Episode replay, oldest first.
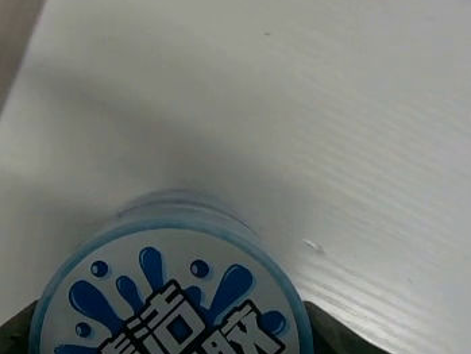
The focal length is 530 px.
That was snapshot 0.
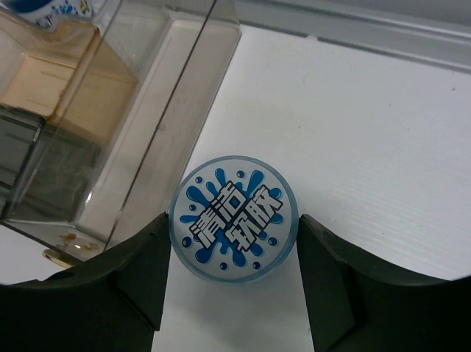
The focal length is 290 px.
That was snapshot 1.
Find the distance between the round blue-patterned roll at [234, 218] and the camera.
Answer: About 0.141 m.
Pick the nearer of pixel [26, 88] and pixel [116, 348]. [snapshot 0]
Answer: Pixel [116, 348].
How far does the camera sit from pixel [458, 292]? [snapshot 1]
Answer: About 0.043 m.
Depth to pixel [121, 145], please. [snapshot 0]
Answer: About 0.189 m.
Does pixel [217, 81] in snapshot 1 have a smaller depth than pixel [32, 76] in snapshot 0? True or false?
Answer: False.
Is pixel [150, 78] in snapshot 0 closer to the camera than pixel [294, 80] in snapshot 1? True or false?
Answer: True.
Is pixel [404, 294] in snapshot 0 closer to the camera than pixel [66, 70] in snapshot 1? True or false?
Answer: True.
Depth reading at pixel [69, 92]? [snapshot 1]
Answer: About 0.206 m.
